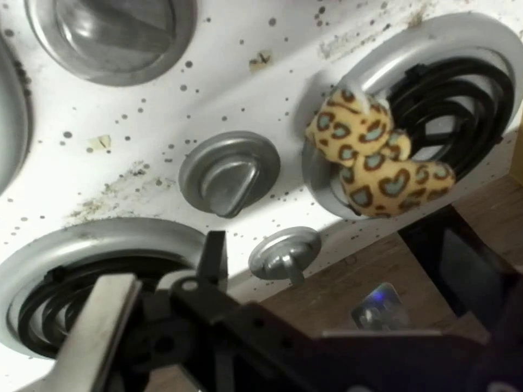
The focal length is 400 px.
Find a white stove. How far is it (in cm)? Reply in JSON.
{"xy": [240, 69], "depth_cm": 16.8}
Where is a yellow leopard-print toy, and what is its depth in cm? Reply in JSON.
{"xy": [390, 183], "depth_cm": 16.3}
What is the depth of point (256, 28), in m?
0.157
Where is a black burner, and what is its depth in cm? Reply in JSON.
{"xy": [422, 102], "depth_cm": 18.9}
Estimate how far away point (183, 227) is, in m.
0.225
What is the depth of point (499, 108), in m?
0.215
